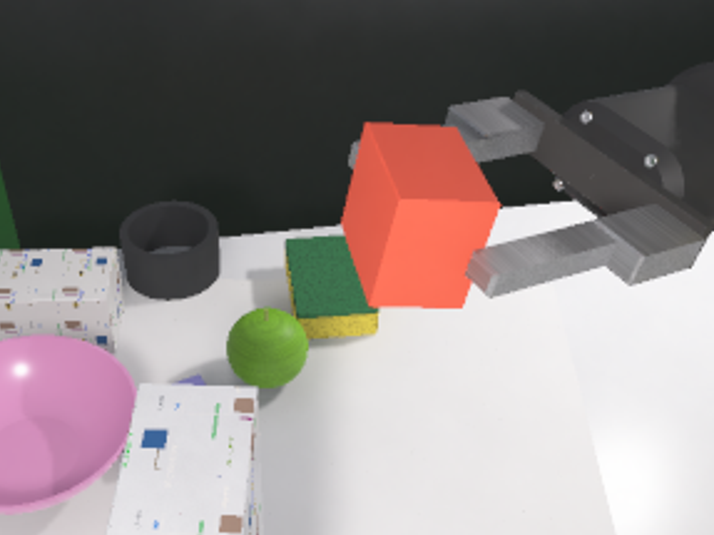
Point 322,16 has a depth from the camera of 46 inches.
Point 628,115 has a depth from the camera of 15 inches.
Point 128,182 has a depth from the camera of 49 inches.
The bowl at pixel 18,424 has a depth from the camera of 28 inches.
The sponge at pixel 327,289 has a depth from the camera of 33 inches.
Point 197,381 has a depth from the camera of 28 inches.
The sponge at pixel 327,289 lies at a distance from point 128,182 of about 20 inches.
